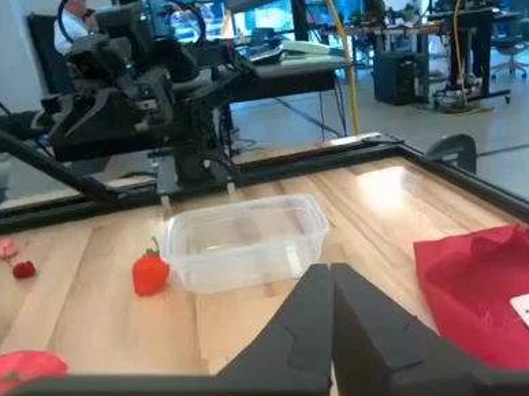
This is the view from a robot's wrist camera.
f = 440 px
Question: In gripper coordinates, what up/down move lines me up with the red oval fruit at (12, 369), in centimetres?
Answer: 16.9 down

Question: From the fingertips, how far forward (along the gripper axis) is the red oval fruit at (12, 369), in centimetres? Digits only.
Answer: 15.9

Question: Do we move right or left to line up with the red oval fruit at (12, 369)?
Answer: left

